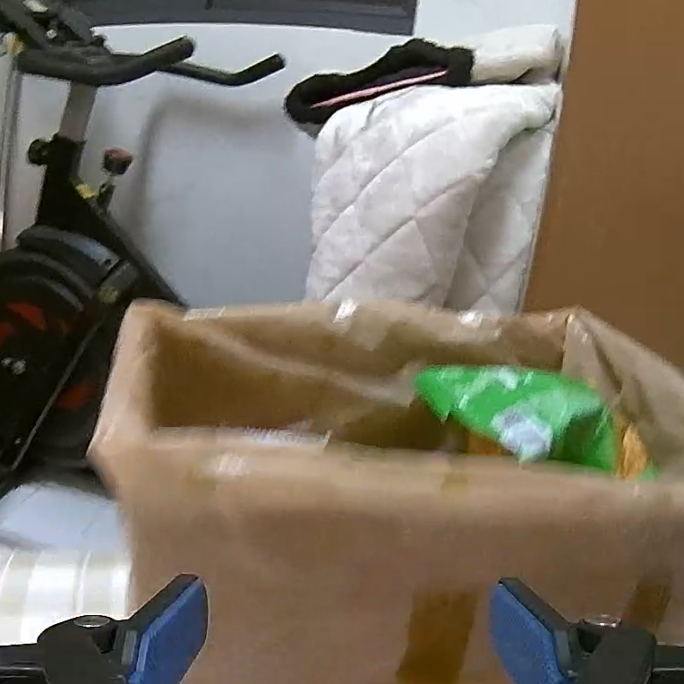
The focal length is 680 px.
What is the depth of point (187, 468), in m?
0.190
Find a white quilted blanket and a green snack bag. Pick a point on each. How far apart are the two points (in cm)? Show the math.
White quilted blanket: at (431, 193), depth ≈ 72.8 cm
Green snack bag: at (521, 417), depth ≈ 29.9 cm
Gap in the image plane ≈ 25.6 cm
Depth gap = 72.8 - 29.9 = 42.9 cm
Distance = sqrt(gap in the image plane^2 + depth gap^2) = sqrt(25.6^2 + 42.9^2) = 50.0 cm
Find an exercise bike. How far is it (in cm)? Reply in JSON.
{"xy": [64, 256], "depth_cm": 108.1}
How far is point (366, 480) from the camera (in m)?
0.200
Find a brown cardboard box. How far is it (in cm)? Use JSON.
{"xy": [405, 560], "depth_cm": 21.6}
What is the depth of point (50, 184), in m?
1.051
